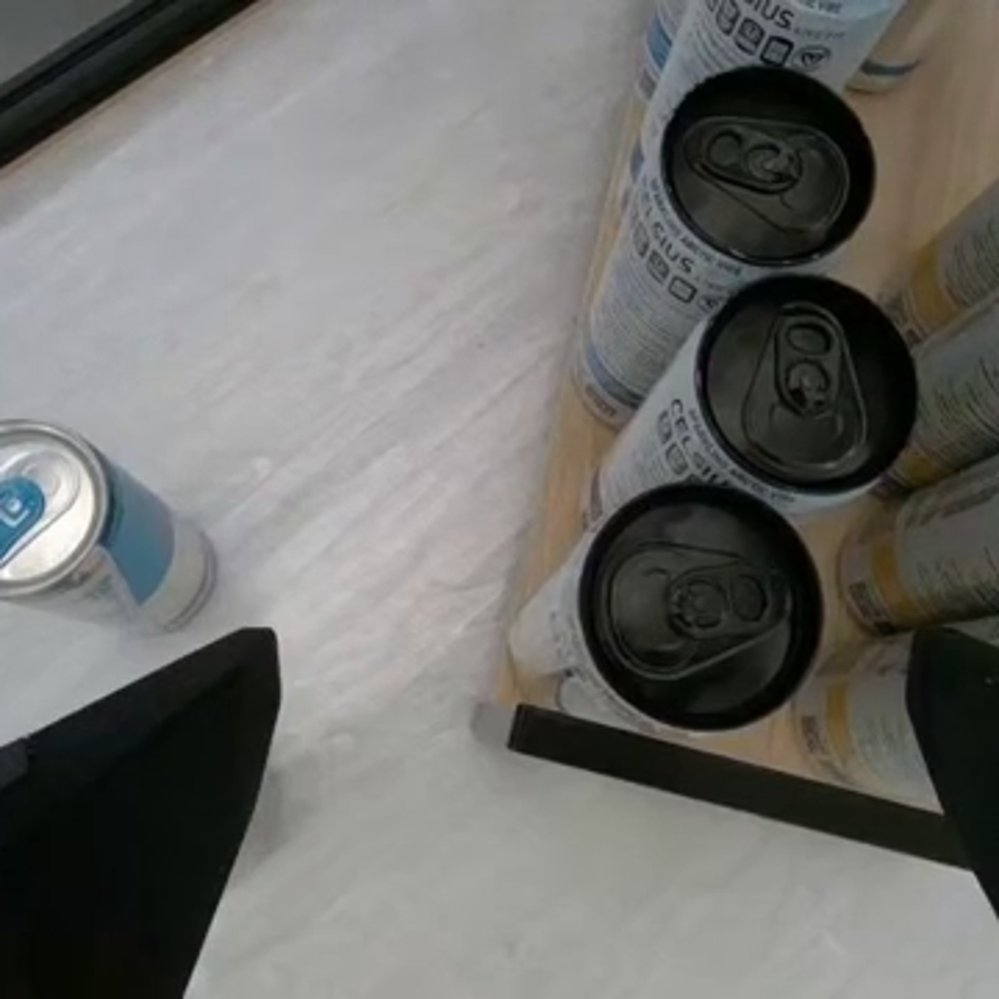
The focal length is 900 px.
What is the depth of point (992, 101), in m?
0.421
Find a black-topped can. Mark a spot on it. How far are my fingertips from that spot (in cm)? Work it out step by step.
Where the fingertips would meet: at (585, 665), depth ~ 11.0 cm
Black-topped can: at (775, 417), depth ~ 20.7 cm
Ahead = object depth - fingertip depth = 20.7 - 11.0 = 9.7 cm
Right of the fingertips ~ 5.3 cm
Down from the fingertips ~ -4.0 cm
Total distance = sqrt(ahead**2 + right**2 + down**2) = sqrt(9.7**2 + 5.3**2 + (-4.0)**2) = 11.8 cm
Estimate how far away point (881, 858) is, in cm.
38.6
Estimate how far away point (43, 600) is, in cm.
26.1
